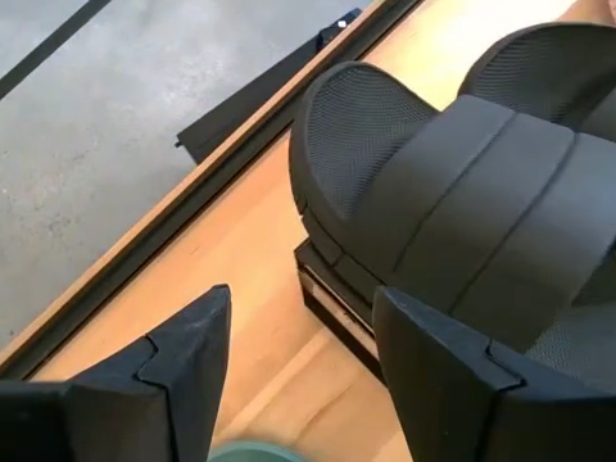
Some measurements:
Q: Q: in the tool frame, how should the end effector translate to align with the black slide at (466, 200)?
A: Right 5.8 centimetres, up 1.8 centimetres.
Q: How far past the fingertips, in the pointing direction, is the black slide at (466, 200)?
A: Approx. 4.1 centimetres.
